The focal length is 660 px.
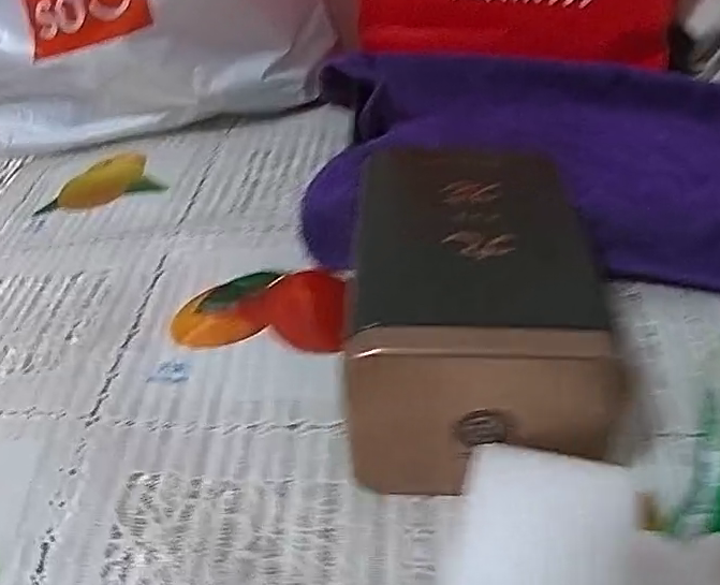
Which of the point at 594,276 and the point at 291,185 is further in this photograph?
the point at 291,185

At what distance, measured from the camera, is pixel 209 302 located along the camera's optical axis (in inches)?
11.26

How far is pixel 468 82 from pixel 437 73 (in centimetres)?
2.2

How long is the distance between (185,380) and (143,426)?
26 millimetres

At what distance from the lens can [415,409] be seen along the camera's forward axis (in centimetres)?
18.0

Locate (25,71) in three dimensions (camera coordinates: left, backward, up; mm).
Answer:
(218, -380, 155)

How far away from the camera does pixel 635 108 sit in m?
0.438

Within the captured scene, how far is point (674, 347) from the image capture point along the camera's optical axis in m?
0.255

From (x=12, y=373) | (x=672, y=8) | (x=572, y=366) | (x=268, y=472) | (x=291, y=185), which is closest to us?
(x=572, y=366)

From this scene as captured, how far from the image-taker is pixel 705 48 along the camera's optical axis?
0.452m

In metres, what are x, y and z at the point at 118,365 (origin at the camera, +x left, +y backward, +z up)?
(0.099, -0.258, -0.027)

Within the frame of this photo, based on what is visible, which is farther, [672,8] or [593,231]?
[672,8]

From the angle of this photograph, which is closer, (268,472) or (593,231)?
(268,472)

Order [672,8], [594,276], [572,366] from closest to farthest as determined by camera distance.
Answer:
1. [572,366]
2. [594,276]
3. [672,8]

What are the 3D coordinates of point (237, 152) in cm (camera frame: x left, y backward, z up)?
(7.6, -40.3, 8.9)

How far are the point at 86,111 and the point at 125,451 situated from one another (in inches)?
11.00

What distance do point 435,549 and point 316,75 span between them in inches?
13.73

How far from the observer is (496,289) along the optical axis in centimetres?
18.6

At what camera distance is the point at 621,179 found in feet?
1.182

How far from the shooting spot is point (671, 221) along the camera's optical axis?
26.8 centimetres

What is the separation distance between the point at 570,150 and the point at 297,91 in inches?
7.16

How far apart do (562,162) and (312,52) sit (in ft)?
0.624

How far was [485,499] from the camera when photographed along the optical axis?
0.166 m
